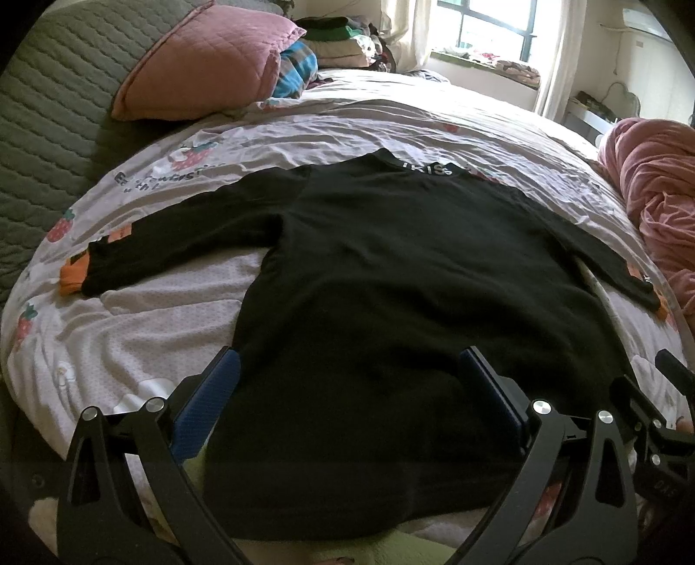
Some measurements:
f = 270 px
Question: Please report the distance between the lens and the blue striped cloth at (295, 69). Use inches. Tell me briefly.
Answer: Around 24.8 inches.

Question: How do the strawberry-print sheet at (130, 339) and the point at (158, 165) compare, which is closer to the camera? Tell me briefly.
Answer: the strawberry-print sheet at (130, 339)

Question: Which has the larger depth value, the point at (267, 380) or the point at (333, 131)? Answer in a sentence.
Answer: The point at (333, 131) is more distant.

